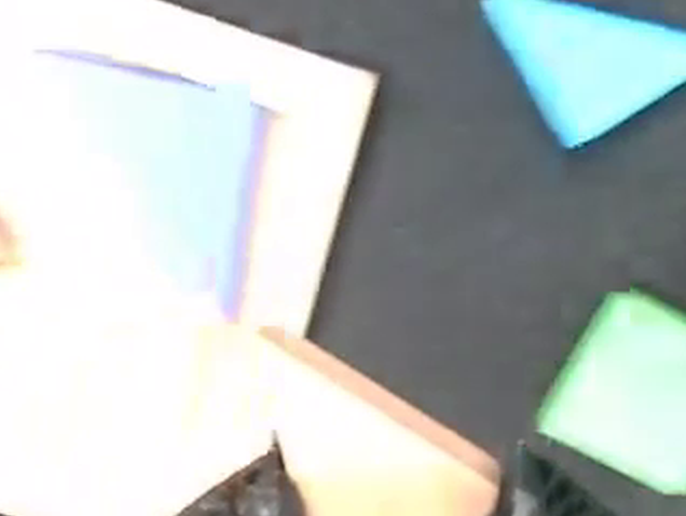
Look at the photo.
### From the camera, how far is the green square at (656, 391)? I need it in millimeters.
~205 millimeters

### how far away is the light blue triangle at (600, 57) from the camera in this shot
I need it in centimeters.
~19.3 centimeters

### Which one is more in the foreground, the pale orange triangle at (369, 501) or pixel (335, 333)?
the pale orange triangle at (369, 501)

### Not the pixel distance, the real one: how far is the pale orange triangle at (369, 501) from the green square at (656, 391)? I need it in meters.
~0.104 meters

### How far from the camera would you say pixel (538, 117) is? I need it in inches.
~8.0 inches

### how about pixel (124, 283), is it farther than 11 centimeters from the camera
yes

